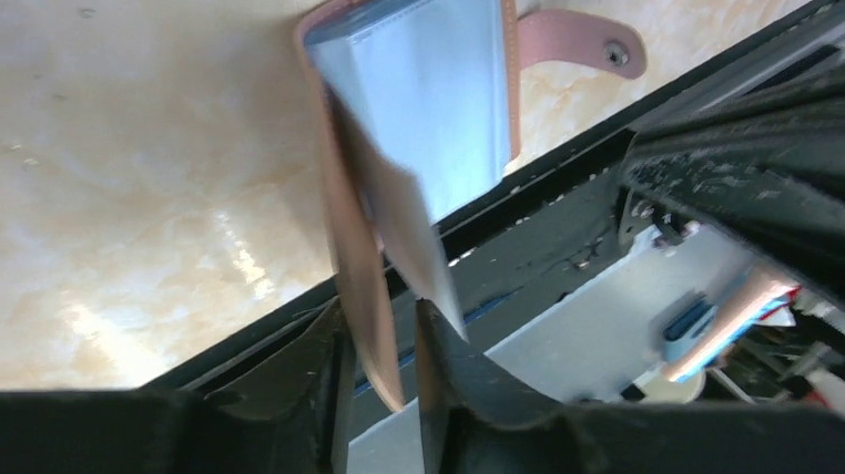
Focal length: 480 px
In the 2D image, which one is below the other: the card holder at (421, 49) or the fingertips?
the fingertips
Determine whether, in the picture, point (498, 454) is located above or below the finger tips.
below
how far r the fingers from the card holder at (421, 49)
0.085 m
